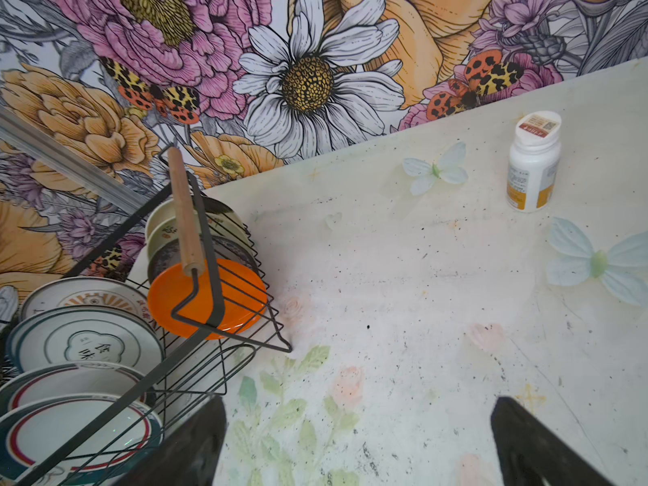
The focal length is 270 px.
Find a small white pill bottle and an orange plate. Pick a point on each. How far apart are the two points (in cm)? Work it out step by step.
Small white pill bottle: pixel (535, 149), depth: about 27.3 cm
Orange plate: pixel (171, 287), depth: about 36.0 cm
Offset across the image: about 44.9 cm
Depth offset = 36.0 - 27.3 = 8.7 cm
Straight-line distance = sqrt(offset across the image^2 + depth offset^2) = sqrt(44.9^2 + 8.7^2) = 45.7 cm
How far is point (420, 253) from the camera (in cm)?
38.4
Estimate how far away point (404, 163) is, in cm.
47.2
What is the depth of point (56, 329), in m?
0.40
